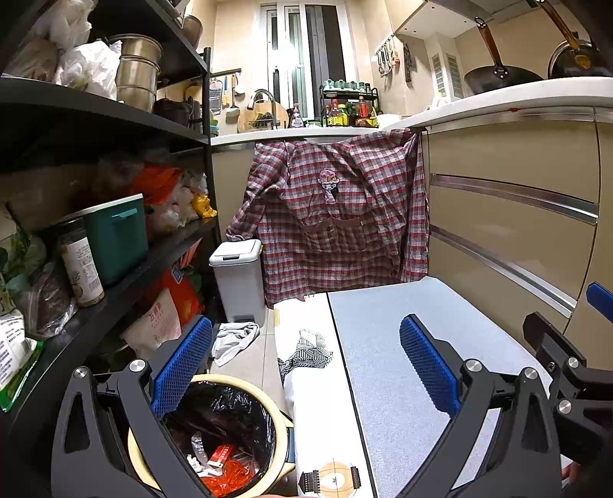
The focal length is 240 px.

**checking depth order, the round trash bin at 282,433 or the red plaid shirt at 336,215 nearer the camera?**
The round trash bin.

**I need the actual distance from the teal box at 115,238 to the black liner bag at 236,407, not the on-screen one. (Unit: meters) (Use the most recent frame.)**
~0.399 m.

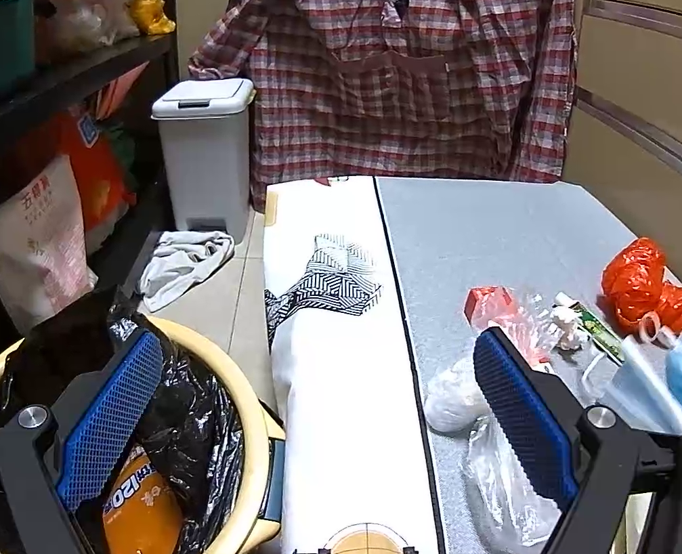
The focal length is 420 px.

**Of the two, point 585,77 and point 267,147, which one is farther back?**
Point 267,147.

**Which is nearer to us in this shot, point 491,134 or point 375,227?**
Point 375,227.

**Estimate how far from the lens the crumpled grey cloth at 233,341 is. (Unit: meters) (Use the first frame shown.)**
~0.857 m.

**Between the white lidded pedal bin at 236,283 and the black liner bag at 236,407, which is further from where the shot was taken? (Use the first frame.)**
The white lidded pedal bin.

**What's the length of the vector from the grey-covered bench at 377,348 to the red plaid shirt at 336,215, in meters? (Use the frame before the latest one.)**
~0.686 m.

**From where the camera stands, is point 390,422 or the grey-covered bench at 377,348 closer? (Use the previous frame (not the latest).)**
Point 390,422.

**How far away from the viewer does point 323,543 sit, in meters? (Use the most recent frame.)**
~0.195 m.

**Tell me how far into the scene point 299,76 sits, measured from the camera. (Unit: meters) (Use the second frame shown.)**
~0.919 m.

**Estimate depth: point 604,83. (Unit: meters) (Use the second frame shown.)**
~0.529 m.

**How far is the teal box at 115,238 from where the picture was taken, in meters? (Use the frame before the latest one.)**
~0.359 m.

